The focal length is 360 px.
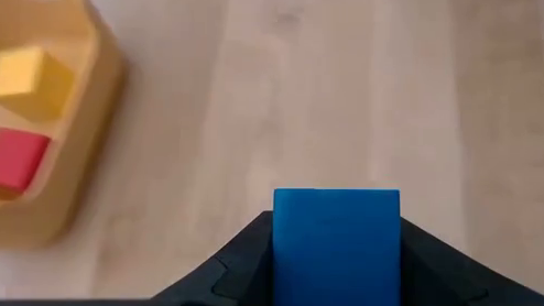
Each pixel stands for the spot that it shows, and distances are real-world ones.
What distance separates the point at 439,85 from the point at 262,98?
99 millimetres

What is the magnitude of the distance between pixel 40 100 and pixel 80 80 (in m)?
0.033

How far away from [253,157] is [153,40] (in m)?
0.112

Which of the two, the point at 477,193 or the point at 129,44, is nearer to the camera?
the point at 477,193

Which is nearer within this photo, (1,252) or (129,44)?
(1,252)

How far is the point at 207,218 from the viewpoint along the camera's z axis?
0.620 ft

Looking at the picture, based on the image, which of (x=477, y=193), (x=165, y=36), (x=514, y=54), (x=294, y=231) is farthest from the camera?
(x=165, y=36)

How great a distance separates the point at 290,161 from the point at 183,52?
0.104m

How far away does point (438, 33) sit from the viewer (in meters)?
0.202

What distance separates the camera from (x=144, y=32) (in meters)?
0.247

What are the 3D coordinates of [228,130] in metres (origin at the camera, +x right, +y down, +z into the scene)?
(-0.024, -0.013, 0.206)

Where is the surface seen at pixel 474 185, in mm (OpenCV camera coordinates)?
(99, 16, 167)

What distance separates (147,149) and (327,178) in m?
0.106

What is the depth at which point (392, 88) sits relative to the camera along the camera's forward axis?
0.195 metres

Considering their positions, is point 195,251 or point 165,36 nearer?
point 195,251

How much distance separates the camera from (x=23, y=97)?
0.205m

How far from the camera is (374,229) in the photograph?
82 millimetres

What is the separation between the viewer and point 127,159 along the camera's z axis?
21.3 cm

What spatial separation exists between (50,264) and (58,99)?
93 millimetres

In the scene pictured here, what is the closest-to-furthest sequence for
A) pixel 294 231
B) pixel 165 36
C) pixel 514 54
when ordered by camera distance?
pixel 294 231 < pixel 514 54 < pixel 165 36

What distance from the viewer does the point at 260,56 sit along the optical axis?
0.726 ft

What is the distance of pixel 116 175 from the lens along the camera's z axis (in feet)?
0.690

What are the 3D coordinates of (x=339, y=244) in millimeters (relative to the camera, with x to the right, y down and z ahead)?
(16, 22, 82)
